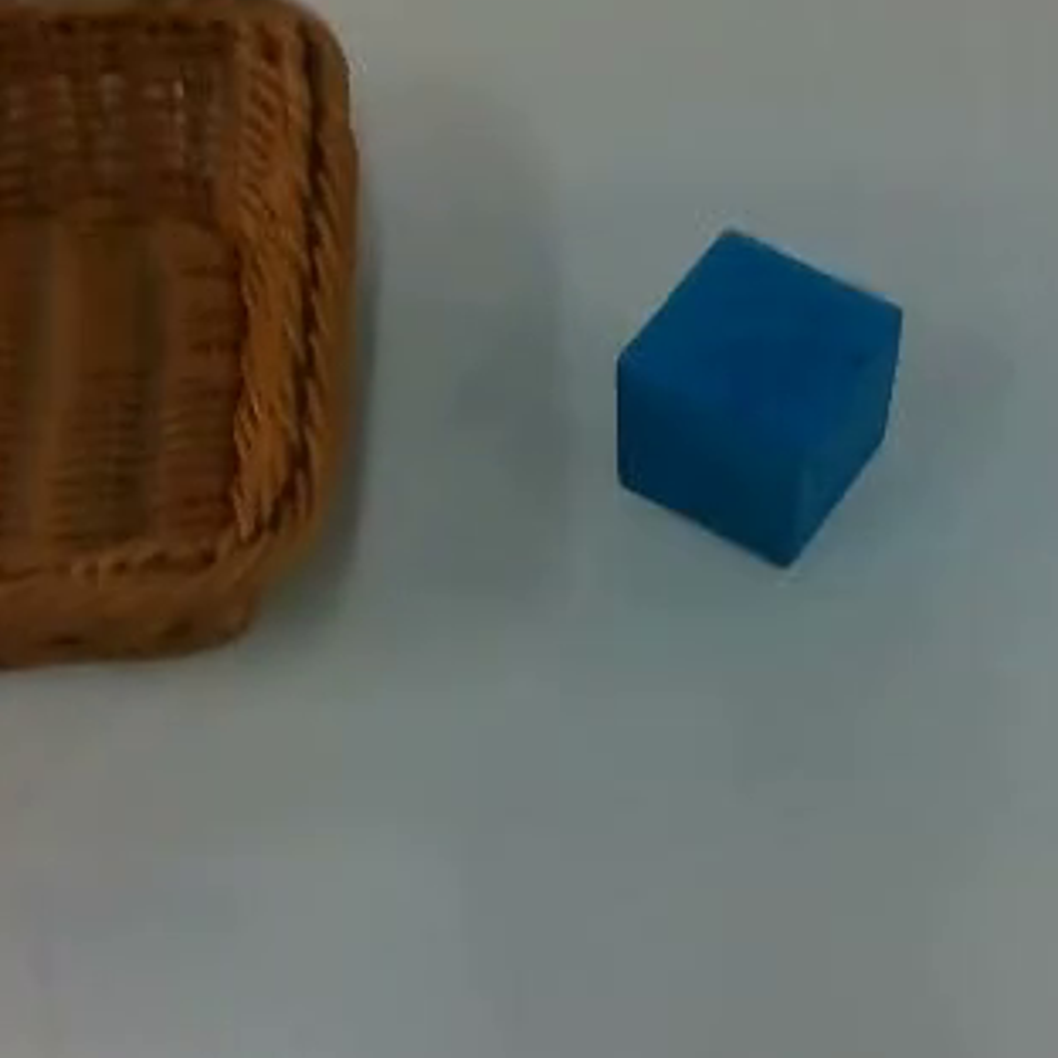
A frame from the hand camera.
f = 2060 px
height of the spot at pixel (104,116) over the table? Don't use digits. four centimetres
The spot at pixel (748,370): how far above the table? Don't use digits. five centimetres
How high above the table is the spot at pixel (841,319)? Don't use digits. five centimetres
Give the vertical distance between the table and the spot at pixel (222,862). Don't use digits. zero centimetres
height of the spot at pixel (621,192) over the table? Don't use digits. zero centimetres
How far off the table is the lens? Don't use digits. forty-one centimetres
